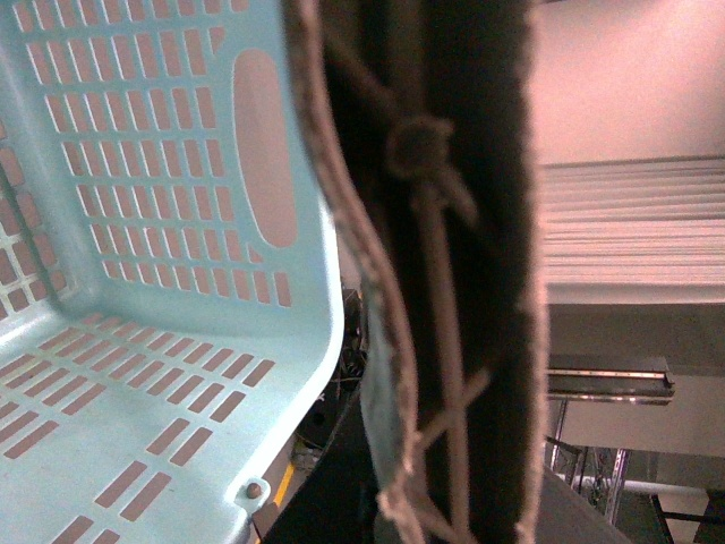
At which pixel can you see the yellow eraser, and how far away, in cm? No yellow eraser visible.
please estimate depth for the point at column 239, row 147 24.7 centimetres.
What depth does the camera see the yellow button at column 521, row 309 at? No yellow button visible.
